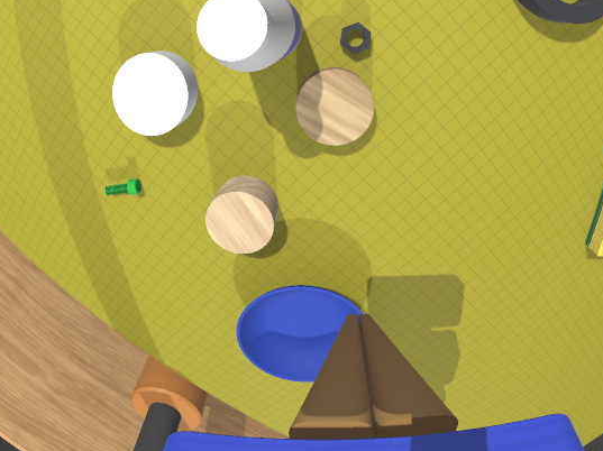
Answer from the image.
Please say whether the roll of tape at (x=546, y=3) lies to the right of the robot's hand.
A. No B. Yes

B

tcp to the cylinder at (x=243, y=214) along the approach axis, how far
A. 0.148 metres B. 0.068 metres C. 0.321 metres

A

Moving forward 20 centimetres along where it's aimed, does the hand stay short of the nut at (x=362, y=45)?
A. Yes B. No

B

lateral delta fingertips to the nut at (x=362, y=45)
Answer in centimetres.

Right 1.3 centimetres

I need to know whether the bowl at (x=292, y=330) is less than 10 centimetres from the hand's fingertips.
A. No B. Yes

A

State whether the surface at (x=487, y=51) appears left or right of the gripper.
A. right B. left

A

